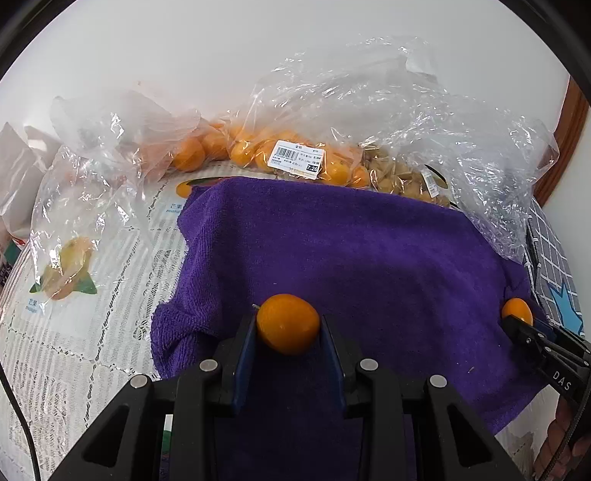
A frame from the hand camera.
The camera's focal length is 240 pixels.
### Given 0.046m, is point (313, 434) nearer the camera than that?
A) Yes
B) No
B

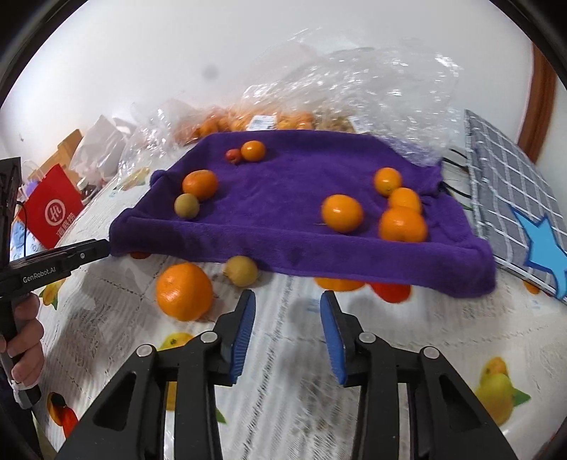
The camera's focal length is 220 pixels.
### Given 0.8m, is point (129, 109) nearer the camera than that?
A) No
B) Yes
B

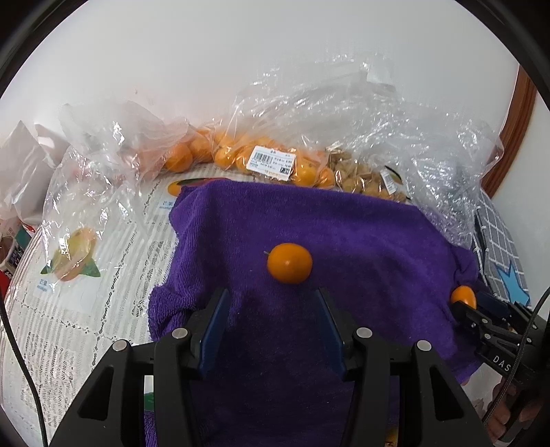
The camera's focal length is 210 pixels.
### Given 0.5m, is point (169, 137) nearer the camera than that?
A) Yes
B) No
A

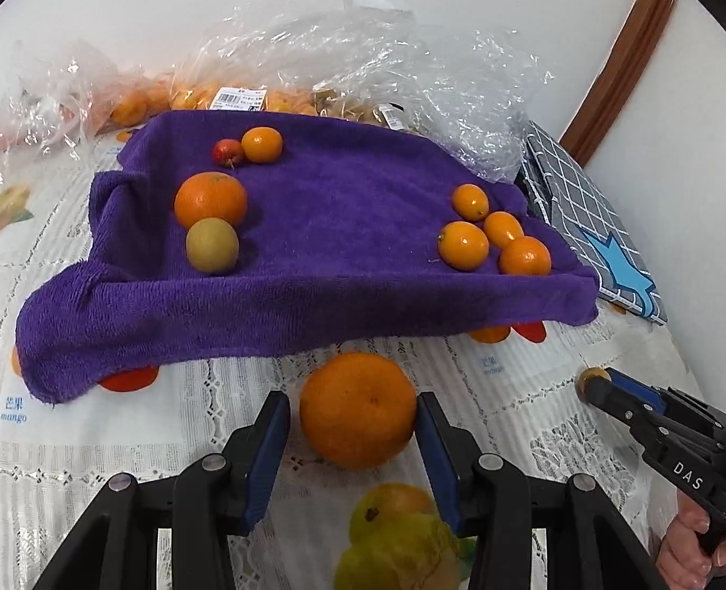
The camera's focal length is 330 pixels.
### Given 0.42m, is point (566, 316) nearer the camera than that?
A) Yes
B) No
A

